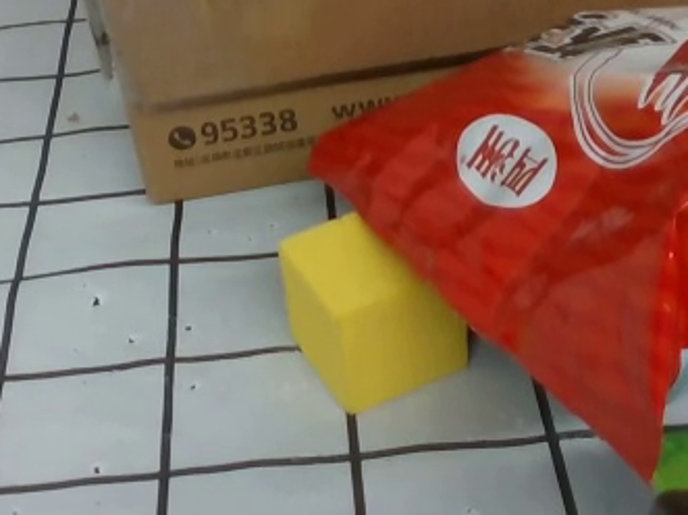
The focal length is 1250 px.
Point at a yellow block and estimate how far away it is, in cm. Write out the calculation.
Location: (368, 312)
Opposite edges: (332, 220), (407, 393)
Size in pixels = sqrt((407 - 332)**2 + (393 - 220)**2) = 189 px
Physical size ~ 5.0 cm
Distance = focal length * physical size / size in pixels = 1250 * 5.0 / 189 = 33.1 cm
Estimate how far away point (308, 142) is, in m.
0.398
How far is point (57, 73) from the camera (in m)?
0.498
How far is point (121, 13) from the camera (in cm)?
35.7
